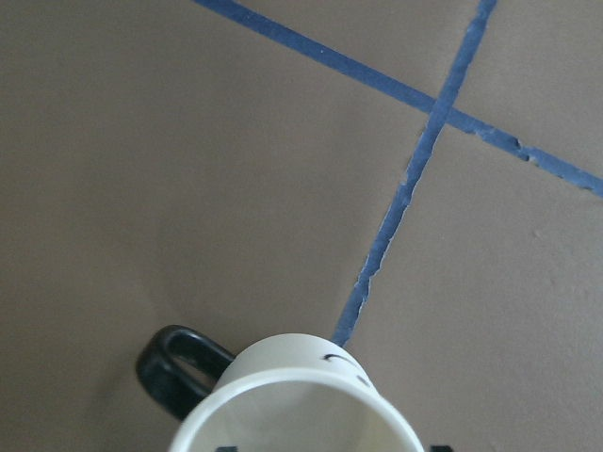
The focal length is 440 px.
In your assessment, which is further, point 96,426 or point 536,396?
point 536,396

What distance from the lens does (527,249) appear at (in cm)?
27.6

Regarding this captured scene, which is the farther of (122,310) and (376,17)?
(376,17)

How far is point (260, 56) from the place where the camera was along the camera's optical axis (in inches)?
10.45

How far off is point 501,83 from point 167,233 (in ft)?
0.749

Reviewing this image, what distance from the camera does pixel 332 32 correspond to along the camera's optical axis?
0.270 m

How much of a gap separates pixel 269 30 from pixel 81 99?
0.388 feet

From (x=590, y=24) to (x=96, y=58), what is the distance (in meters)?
0.314

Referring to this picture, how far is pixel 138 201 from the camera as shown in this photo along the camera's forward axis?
0.255 metres

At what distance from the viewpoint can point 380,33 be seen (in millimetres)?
273

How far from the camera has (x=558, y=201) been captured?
28.0 cm

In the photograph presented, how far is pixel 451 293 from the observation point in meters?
0.269

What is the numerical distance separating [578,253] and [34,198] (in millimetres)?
332

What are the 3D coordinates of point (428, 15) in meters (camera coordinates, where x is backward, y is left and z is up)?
(-0.277, -0.080, 0.135)

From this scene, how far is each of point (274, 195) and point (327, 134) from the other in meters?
0.050

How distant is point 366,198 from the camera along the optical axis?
0.880 ft

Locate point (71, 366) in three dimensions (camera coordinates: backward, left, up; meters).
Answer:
(-0.247, 0.130, -0.078)

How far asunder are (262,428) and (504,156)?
21.9 cm

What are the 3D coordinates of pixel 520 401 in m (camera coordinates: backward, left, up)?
(-0.267, -0.133, -0.106)

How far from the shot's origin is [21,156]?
0.250 meters
